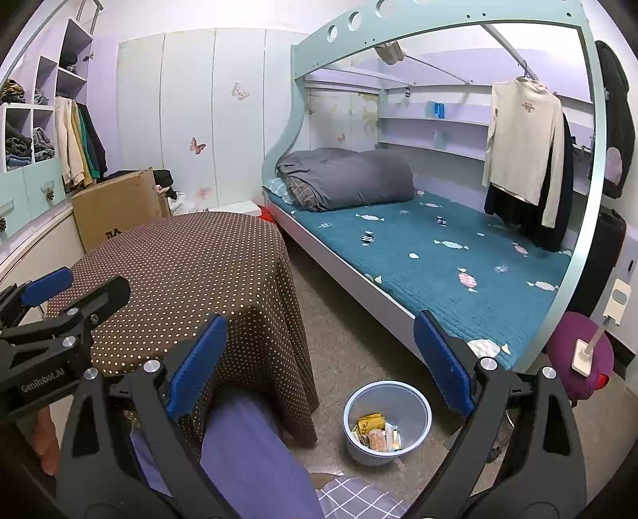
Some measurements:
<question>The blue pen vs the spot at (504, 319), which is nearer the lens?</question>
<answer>no blue pen in view</answer>
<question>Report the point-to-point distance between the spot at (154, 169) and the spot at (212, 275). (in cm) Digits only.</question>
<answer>160.1</answer>
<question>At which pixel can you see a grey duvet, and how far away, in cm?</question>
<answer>(347, 178), 147.9 cm</answer>
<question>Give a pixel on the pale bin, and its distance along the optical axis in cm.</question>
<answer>(387, 423), 70.5 cm</answer>
